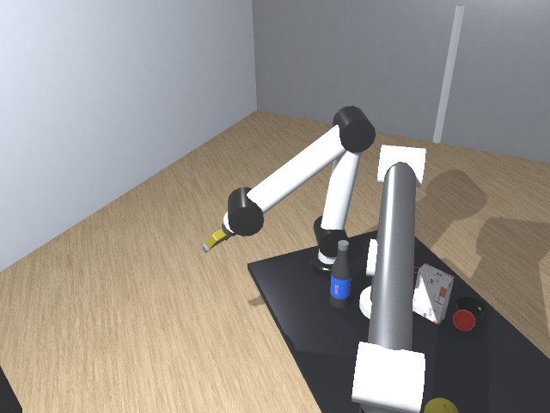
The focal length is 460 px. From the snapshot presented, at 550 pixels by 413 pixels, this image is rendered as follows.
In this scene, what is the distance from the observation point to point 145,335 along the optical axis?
2.34 metres

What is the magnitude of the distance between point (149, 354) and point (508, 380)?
5.284 ft

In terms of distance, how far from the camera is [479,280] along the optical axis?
2.63 metres

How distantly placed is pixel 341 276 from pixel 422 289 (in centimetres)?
23.9

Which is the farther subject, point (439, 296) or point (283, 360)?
point (283, 360)

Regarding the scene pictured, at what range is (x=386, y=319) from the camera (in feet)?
2.91

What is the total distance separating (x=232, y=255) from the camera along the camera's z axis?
287.9cm

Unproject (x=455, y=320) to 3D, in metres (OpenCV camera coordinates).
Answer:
(0.523, 0.329, 1.343)

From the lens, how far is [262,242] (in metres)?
2.98

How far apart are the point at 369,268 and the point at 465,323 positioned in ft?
1.04

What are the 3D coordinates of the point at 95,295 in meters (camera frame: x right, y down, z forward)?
(-1.003, 0.498, 2.600)

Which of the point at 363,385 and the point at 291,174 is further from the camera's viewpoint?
the point at 291,174

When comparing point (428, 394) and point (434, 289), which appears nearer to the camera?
point (428, 394)

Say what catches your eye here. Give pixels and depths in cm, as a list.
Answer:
- bowl (471, 306): 143.2 cm
- bottle (340, 277): 137.7 cm
- box (432, 293): 134.5 cm

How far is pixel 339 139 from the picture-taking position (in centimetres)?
131.9

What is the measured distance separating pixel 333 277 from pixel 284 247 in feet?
5.06

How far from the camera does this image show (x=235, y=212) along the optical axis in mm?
1295

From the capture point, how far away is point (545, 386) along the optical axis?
1.19 meters
